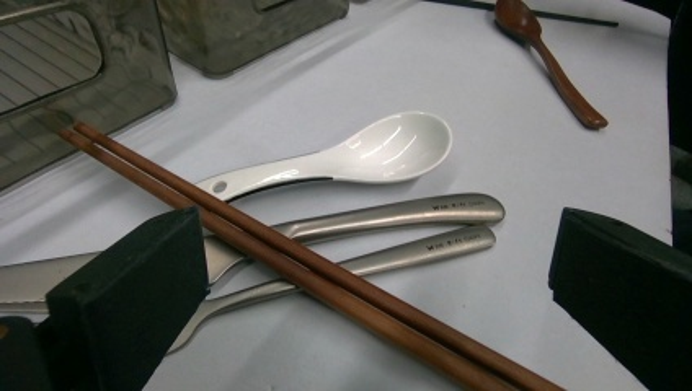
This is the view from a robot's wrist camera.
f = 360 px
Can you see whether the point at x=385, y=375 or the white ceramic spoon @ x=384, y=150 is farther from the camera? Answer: The white ceramic spoon @ x=384, y=150
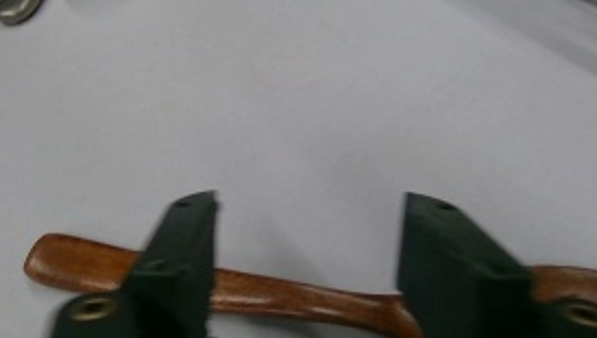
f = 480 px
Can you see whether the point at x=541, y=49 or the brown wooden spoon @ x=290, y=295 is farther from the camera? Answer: The point at x=541, y=49
